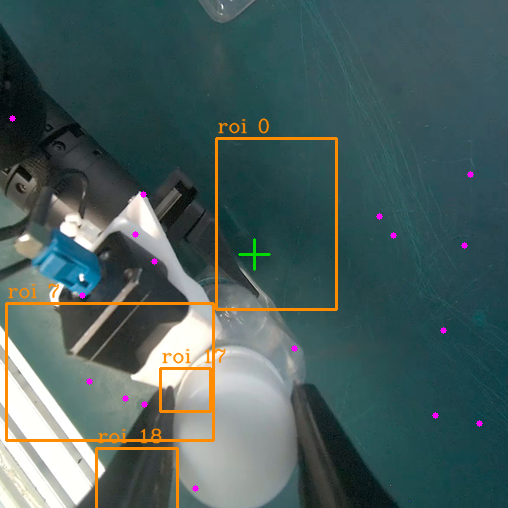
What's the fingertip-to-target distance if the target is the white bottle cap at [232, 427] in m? 0.006
